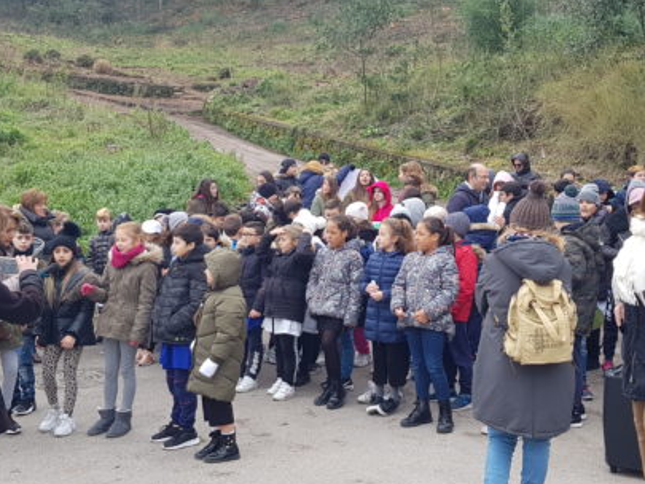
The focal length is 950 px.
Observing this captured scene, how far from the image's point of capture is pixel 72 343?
7.85 m

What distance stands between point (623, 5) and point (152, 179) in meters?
10.2

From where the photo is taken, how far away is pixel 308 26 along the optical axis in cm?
6273

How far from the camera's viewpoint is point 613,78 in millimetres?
20585

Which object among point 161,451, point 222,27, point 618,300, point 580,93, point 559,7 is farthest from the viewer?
point 222,27

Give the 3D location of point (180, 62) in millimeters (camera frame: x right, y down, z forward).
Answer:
(-7712, -9750, 51347)

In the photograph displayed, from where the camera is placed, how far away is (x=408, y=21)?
49.6 metres

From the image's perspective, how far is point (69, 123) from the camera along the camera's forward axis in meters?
27.7

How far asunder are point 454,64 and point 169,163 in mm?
12156

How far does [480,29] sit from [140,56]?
30186 millimetres

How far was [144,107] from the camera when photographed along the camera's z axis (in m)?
38.9

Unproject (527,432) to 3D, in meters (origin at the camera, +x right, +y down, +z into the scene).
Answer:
(1.13, 1.04, 5.23)

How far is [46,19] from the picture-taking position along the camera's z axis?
229ft

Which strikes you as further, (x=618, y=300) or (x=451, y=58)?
(x=451, y=58)

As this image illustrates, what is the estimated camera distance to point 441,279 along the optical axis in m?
7.58

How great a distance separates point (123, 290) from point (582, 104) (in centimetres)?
1565

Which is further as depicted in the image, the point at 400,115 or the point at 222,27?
the point at 222,27

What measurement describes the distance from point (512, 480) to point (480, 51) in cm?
2392

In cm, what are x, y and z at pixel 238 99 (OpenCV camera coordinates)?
(-339, -573, 3798)

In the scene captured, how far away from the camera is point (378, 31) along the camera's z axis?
32179mm

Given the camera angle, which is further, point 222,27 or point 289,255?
point 222,27

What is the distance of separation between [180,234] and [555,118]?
1694 centimetres

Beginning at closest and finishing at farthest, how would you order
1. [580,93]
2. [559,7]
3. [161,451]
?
[161,451] < [580,93] < [559,7]
